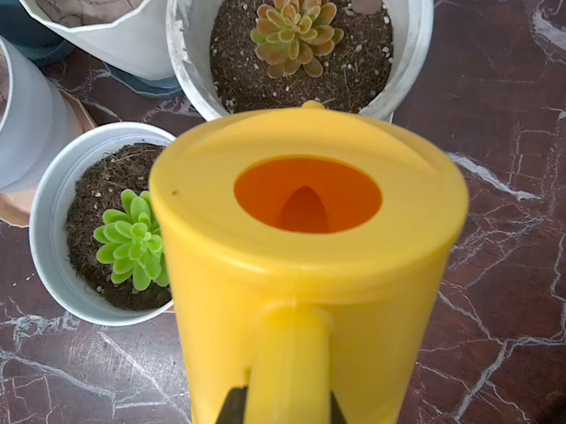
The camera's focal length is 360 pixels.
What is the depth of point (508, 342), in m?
0.33
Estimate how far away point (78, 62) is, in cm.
38.8
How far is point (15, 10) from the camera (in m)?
0.31
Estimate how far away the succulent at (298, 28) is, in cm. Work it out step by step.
Physical size ~ 5.9 cm
Opposite edges: (251, 30), (333, 27)
Size in the image = sqrt((333 - 251)**2 + (30 - 27)**2) = 82 px
Distance = focal length * physical size / size in the image = 360 * 5.9 / 82 = 25.9 cm
